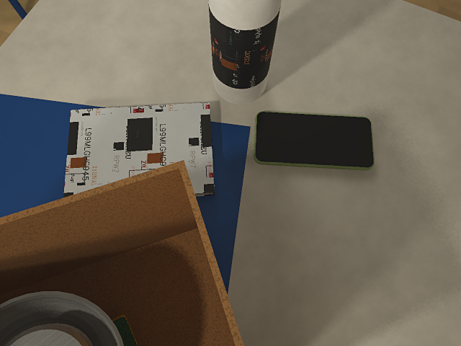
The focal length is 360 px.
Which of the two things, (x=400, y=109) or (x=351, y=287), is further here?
(x=400, y=109)

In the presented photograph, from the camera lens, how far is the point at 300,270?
1.436 feet

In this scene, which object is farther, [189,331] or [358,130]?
[358,130]

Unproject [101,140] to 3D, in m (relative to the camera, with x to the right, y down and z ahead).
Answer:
(-0.169, -0.043, 0.474)

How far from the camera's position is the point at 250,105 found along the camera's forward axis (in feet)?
1.672

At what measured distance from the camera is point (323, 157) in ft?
1.563

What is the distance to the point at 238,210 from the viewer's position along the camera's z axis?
46.1cm

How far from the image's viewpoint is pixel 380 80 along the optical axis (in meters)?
0.525

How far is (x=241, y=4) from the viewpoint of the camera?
1.104ft

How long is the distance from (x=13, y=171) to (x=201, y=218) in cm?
36.0

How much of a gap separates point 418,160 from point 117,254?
40.7 centimetres

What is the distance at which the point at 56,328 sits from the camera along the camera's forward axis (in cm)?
32.1

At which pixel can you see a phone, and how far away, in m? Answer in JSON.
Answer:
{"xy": [313, 140], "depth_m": 0.484}

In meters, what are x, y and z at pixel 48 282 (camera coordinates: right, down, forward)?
(-0.214, 0.129, 0.428)

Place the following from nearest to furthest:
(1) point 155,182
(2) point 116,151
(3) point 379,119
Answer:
1. (1) point 155,182
2. (2) point 116,151
3. (3) point 379,119

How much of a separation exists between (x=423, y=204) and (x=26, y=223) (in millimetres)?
444

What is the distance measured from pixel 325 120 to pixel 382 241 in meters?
0.173

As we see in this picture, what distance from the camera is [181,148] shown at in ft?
1.547
